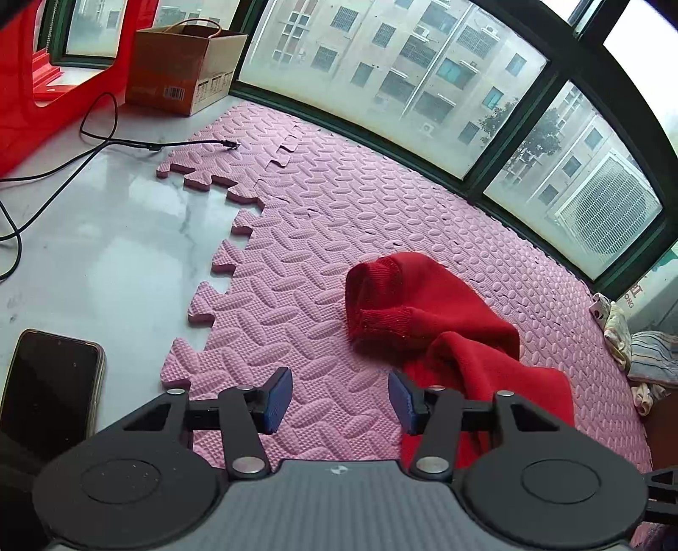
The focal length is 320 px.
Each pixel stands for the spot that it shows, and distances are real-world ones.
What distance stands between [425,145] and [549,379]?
56.7cm

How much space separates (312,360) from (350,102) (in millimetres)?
568

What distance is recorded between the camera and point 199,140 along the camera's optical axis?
33.9 centimetres

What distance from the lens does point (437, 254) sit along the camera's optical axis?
41.2 centimetres

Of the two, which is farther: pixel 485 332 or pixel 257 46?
pixel 257 46

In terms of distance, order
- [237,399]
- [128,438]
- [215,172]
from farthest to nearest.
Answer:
[215,172] > [237,399] > [128,438]

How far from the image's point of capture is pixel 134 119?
1.139ft

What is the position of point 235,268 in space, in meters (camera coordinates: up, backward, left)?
(0.026, -0.260, 0.091)

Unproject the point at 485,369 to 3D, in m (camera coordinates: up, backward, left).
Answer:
(-0.050, -0.201, -0.101)

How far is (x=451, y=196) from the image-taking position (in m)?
0.59

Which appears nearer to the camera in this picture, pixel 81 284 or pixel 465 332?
pixel 81 284

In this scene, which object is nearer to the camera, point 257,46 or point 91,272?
point 91,272

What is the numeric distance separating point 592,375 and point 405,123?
629 millimetres

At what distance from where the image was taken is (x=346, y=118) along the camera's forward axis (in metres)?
0.59

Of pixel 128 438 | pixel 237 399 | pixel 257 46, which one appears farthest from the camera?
pixel 257 46

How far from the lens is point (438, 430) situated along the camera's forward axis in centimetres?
7.6

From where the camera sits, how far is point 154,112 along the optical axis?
1.243 feet

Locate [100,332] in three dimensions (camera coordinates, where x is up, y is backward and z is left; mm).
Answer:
(-24, -175, 171)

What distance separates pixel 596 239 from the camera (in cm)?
69.8

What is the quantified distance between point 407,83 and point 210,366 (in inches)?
24.53

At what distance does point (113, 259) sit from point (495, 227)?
65.5 centimetres

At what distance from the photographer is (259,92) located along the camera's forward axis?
539 mm

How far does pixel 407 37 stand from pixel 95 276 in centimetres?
64.0
